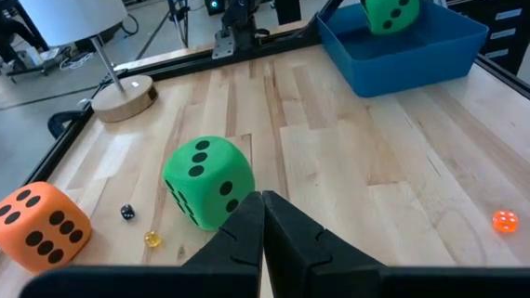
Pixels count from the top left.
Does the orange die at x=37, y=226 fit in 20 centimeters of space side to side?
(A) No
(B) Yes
(B)
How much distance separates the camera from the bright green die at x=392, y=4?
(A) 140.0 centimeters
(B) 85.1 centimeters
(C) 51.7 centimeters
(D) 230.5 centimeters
(C)
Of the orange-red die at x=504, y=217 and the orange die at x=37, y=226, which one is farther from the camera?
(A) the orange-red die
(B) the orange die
(B)
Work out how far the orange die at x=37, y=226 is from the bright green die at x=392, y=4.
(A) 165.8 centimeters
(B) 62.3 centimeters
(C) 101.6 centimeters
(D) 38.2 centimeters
(B)
